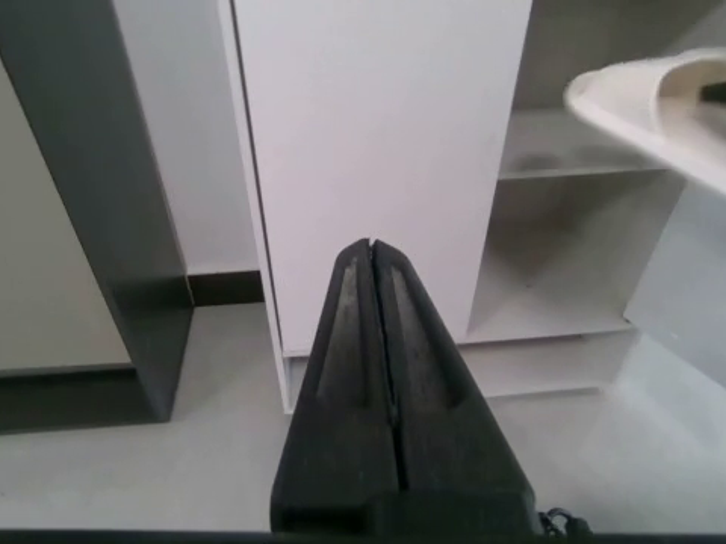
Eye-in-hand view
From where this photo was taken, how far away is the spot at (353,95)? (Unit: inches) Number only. 16.4
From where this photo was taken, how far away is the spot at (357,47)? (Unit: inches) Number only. 15.6
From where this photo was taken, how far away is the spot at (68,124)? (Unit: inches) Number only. 17.1
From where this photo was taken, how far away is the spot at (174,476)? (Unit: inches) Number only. 23.2
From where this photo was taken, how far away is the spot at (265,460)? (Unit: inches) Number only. 24.0
